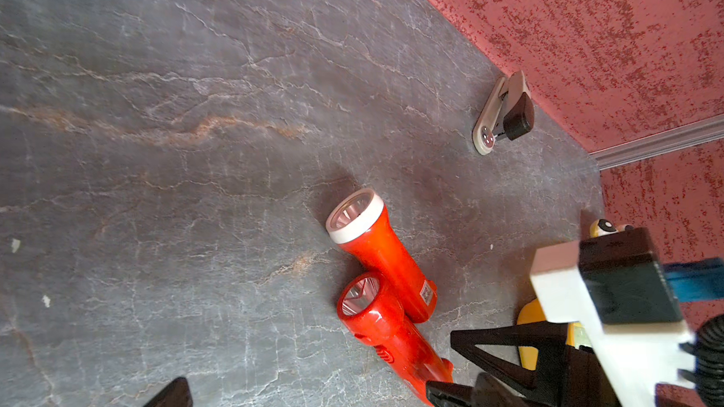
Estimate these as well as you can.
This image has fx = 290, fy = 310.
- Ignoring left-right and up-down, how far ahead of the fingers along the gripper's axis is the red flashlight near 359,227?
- Close to 0.12 m.
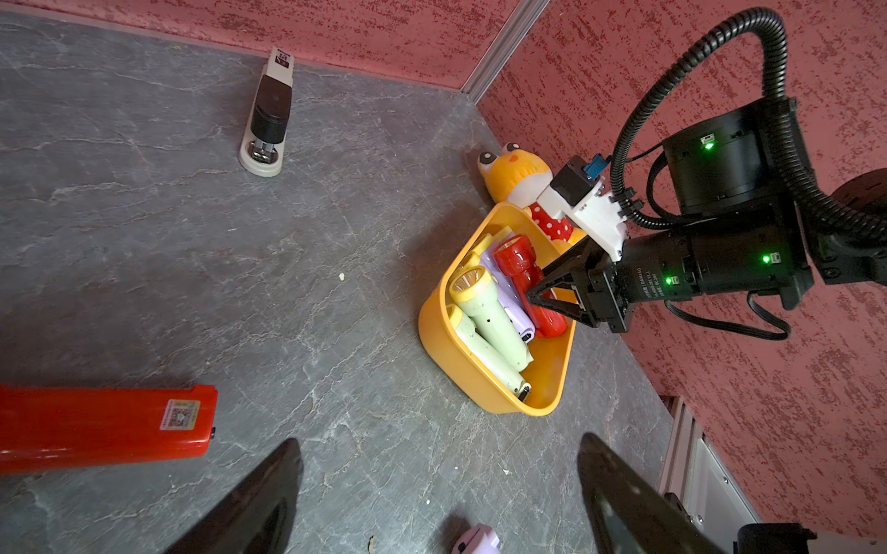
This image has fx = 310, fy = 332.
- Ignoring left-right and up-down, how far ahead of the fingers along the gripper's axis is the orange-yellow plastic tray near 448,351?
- Close to 0.16 m.
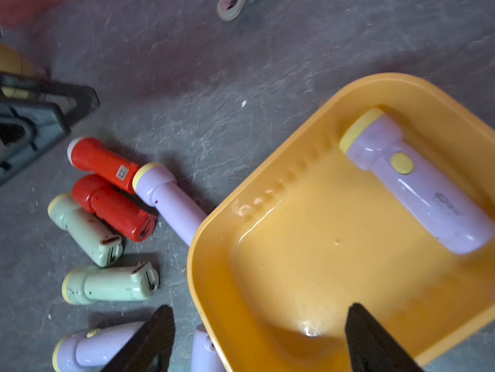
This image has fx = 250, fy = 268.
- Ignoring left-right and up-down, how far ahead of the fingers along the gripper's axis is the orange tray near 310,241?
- Close to 0.13 m.
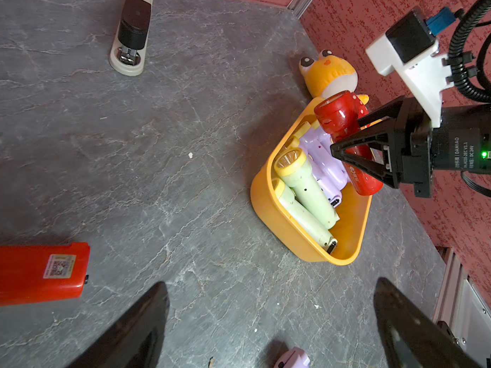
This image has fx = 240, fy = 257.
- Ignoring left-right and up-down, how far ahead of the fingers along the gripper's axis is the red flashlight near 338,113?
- Close to 0.20 m.
